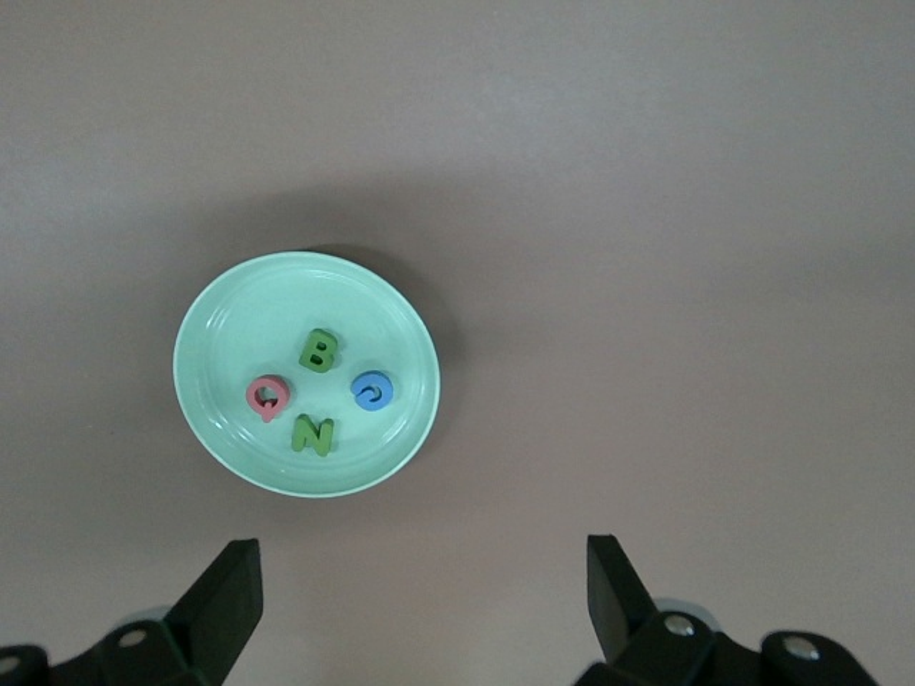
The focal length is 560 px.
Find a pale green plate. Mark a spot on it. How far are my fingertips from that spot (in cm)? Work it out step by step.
Where the fingertips would meet: pixel (424, 546), depth ≈ 16.4 cm
Pale green plate: pixel (246, 327), depth ≈ 42.2 cm
Forward = object depth - fingertip depth = 42.2 - 16.4 = 25.8 cm
Right of the fingertips ≈ -15.3 cm
Down from the fingertips ≈ -7.3 cm
Distance = √(forward² + right² + down²) = √(25.8² + (-15.3)² + (-7.3)²) = 30.9 cm
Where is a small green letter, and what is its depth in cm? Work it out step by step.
Position in the image: (319, 350)
Edge pixels: (313, 369), (327, 331)
Apparent size = √((327 - 313)² + (369 - 331)²) = 40 px
Real size ≈ 3.1 cm
Distance from the camera = focal length · real size / apparent size = 560 · 3.1 / 40 = 43.4 cm
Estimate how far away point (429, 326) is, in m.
0.430
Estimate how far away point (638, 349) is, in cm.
44.0
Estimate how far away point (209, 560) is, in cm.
49.4
